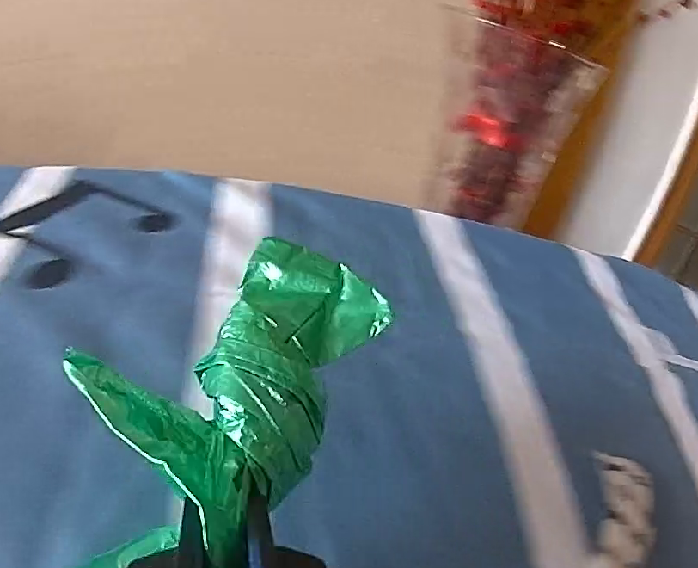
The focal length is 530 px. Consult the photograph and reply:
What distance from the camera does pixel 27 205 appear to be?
26.9 centimetres

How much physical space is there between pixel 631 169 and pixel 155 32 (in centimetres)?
74.6

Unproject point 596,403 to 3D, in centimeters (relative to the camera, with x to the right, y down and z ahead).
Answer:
(13.3, 5.4, 25.1)

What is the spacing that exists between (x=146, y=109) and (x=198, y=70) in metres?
0.093

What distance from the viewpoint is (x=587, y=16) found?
324mm

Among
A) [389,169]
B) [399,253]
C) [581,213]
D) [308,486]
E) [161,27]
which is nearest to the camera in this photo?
[308,486]

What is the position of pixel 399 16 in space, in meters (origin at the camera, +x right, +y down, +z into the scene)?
(0.083, -0.349, 0.630)

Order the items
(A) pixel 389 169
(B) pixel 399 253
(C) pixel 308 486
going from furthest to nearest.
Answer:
(A) pixel 389 169, (B) pixel 399 253, (C) pixel 308 486

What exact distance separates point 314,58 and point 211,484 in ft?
2.132

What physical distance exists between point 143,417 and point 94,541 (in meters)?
0.059

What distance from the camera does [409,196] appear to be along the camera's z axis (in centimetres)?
79.5

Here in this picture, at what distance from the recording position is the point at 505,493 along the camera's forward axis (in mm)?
190

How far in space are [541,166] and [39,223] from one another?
38.2 centimetres

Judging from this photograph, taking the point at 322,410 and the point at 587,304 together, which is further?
the point at 587,304

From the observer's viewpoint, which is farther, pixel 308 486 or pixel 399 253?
pixel 399 253

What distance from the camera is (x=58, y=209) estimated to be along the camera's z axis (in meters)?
0.272

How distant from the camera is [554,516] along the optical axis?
0.613 ft

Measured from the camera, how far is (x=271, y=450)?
121mm

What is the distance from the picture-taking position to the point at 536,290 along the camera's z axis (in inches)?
12.61

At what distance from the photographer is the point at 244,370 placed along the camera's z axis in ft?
0.434

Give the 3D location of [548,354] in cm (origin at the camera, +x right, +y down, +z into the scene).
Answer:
(11.0, 3.3, 27.2)
